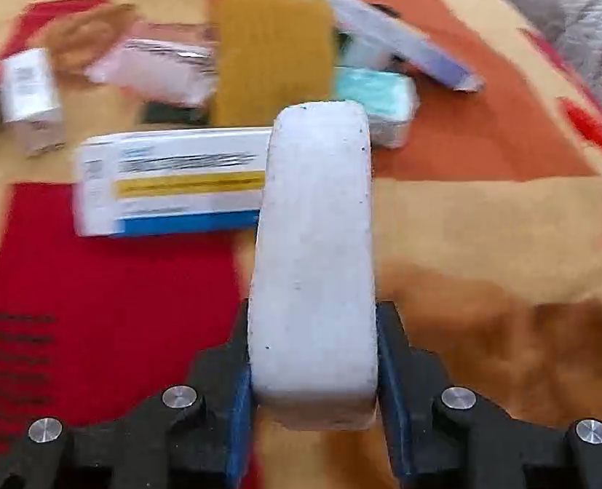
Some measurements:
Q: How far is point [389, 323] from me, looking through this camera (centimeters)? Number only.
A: 10.5
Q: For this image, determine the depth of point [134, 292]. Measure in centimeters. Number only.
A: 18.2
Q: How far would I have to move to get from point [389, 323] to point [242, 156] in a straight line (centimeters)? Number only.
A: 11.3
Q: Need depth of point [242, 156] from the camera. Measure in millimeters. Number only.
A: 191
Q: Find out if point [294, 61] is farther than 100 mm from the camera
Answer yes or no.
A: yes
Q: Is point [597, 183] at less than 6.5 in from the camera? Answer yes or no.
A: no
